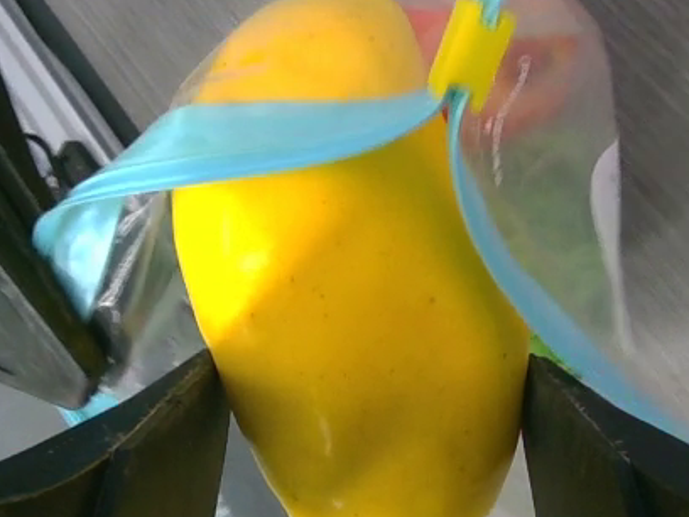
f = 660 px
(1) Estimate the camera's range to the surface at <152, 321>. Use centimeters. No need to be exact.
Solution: 14 centimeters
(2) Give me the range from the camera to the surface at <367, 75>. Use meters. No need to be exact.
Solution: 0.13 meters
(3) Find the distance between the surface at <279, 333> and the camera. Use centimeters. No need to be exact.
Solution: 11 centimeters
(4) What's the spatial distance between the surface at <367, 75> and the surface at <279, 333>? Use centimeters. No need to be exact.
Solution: 5 centimeters
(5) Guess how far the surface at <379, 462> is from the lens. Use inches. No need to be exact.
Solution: 5 inches
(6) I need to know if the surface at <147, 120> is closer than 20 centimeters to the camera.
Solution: nope
